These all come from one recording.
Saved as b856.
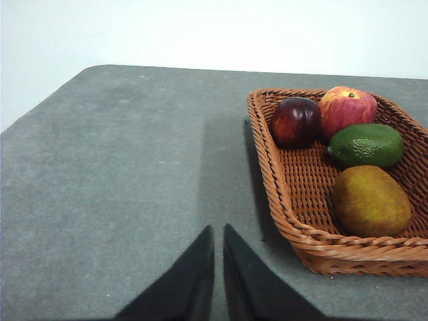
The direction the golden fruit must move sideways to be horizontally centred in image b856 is left.
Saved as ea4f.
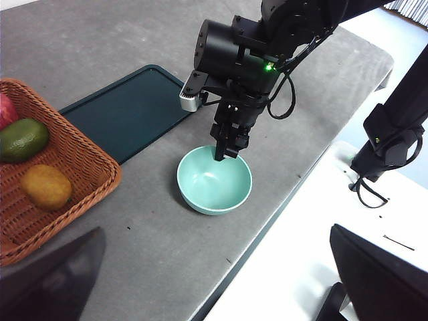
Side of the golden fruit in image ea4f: left.
